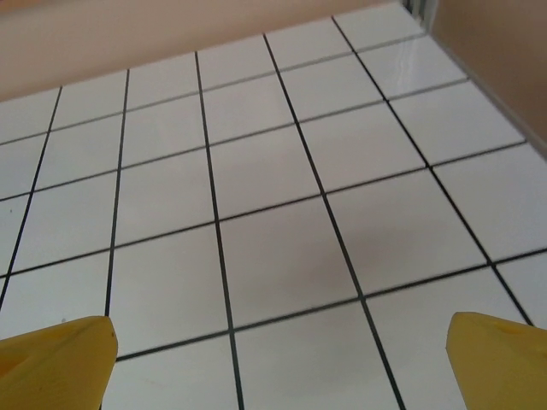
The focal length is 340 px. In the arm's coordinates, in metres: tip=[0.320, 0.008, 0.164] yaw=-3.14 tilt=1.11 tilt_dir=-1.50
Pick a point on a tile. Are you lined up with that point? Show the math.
Tile: at (316, 360)
Spot straight below the gripper: (317, 404)
Offset right in the picture ≈ 0.002 m
Offset up in the picture ≈ 0.026 m
Picture right, in the arm's axes = (cos(yaw), sin(yaw)) = (cos(-3.14), sin(-3.14)) = (-1.000, -0.002)
Picture up, in the arm's axes = (-sin(yaw), cos(yaw)) = (0.002, -1.000)
Move = offset right * picture right + offset up * picture up = 0.002 * (-1.000, -0.002) + 0.026 * (0.002, -1.000) = (-0.002, -0.026) m
New position = tip + move = (0.320, 0.008) + (-0.002, -0.026) = (0.318, -0.018) m
Length of the move = sqrt((-0.002)^2 + (-0.026)^2) = 0.026 m
Lined up (within 0.02 m)? 0.026 >= 0.02, so no
